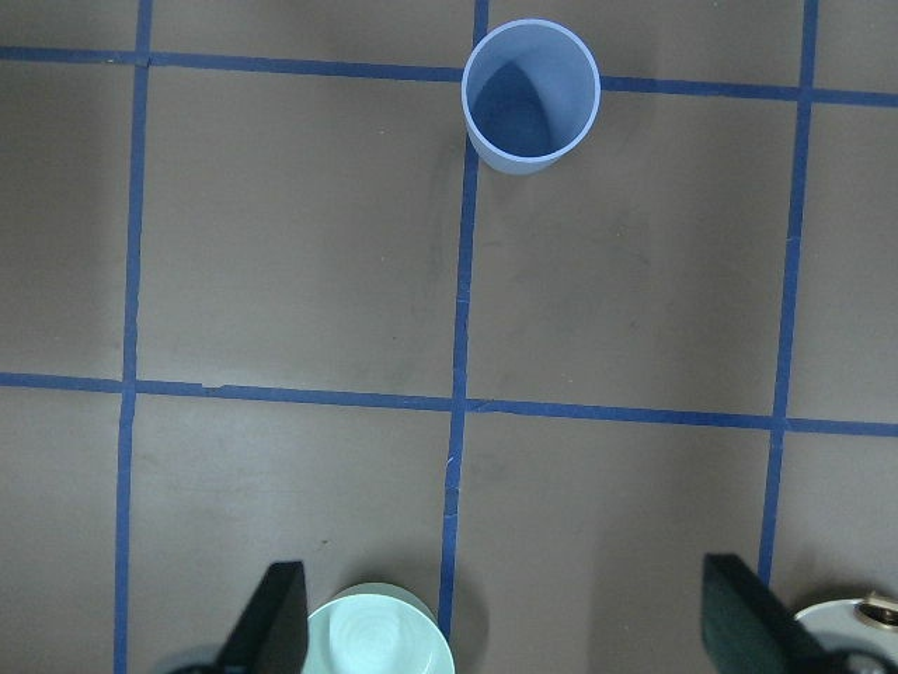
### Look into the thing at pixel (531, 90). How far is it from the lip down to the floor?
10 centimeters.

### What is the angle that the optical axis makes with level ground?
86°.

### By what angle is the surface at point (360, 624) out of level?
3°.

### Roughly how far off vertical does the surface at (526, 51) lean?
6°.

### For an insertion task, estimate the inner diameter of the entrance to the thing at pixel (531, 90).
7 centimeters.

